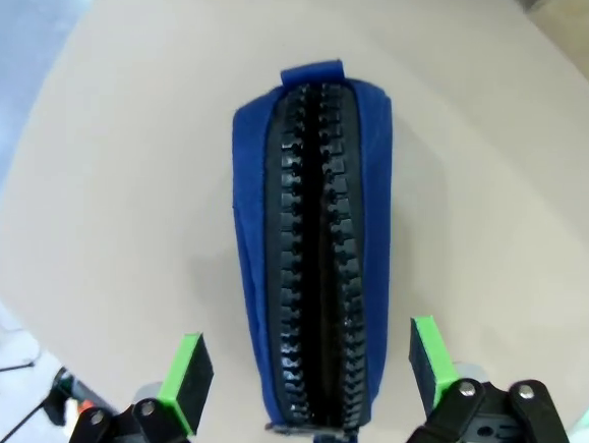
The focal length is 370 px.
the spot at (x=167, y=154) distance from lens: 25.0 cm
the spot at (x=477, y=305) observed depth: 24.6 cm
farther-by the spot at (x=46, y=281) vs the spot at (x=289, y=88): 12.4 cm
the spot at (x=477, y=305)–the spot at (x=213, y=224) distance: 20.3 cm
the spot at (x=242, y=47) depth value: 23.1 cm
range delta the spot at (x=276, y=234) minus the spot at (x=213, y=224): -10.2 cm
